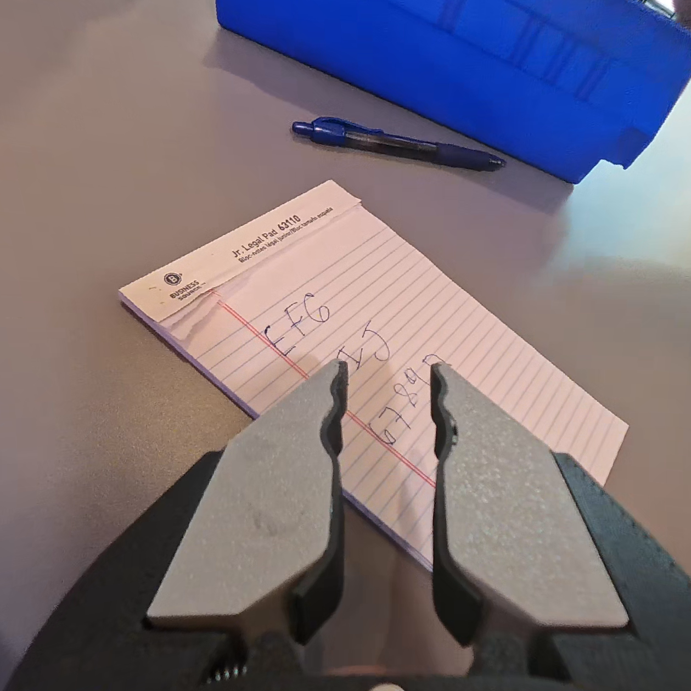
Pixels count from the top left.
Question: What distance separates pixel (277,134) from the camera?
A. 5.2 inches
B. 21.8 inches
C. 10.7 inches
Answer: C

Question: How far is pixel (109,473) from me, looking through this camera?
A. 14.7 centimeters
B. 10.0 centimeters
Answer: A

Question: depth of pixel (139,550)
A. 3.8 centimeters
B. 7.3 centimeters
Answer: B

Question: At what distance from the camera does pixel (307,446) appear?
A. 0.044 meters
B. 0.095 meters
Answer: B

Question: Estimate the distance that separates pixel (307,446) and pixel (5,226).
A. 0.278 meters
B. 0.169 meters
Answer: B

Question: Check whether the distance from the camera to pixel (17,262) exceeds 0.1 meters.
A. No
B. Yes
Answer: B

